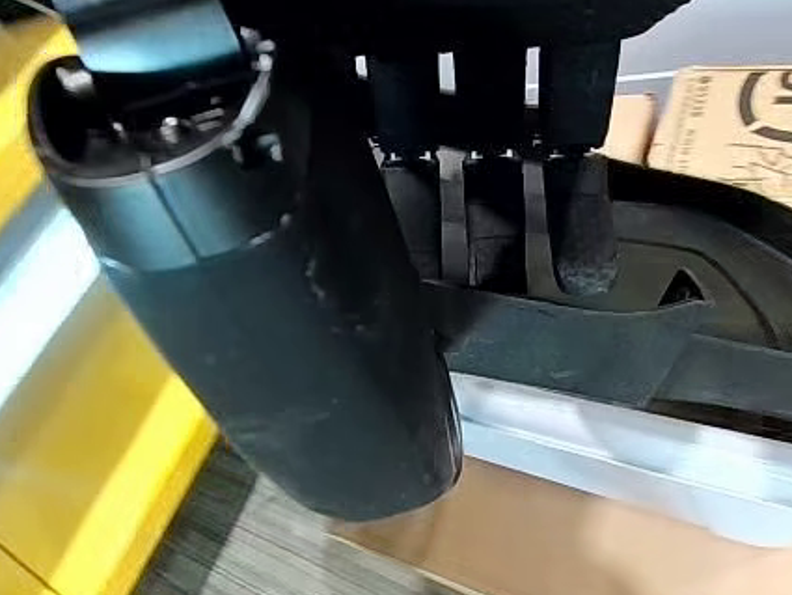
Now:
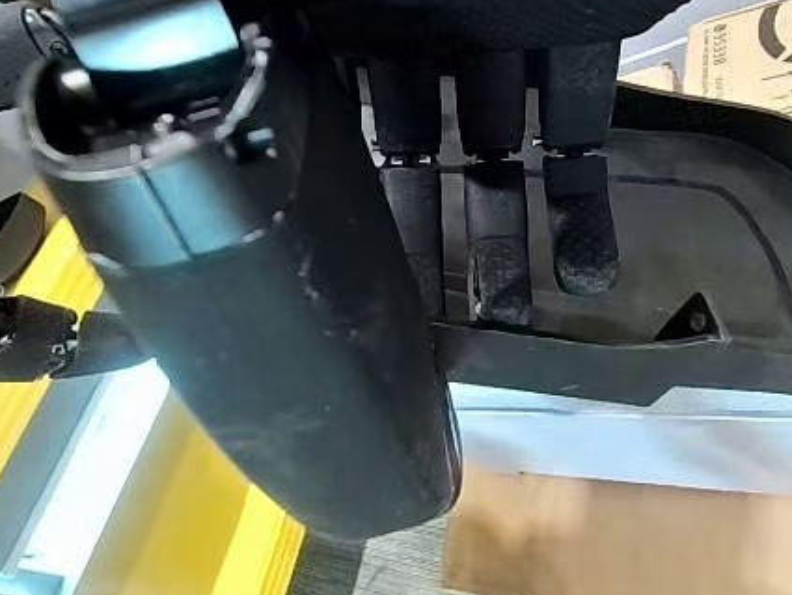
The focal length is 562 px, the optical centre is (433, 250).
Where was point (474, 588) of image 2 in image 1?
[359, 540]
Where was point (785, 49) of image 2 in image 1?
[756, 120]
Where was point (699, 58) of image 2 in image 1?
[679, 106]
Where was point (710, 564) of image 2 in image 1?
[571, 555]
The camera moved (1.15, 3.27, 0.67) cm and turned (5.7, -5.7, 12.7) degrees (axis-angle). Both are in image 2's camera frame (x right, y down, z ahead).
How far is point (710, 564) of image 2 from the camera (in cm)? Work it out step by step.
In image 1: (571, 555)
Lens distortion: small
Without the rotation = (571, 555) rotated by (-5.7, 5.7, -12.7) degrees = (720, 596)
Shift in y = 596 − 564 = 32 px
Pixels from centre = 596 − 250 = 346 px
Depth = (focal length × move down − pixels from centre × move ahead) ÷ shift = (562 × 3.27 − 346 × 0.67) ÷ 32 = (1837.74 − 231.82) ÷ 32 = 1605.92 ÷ 32 = 50.2 cm
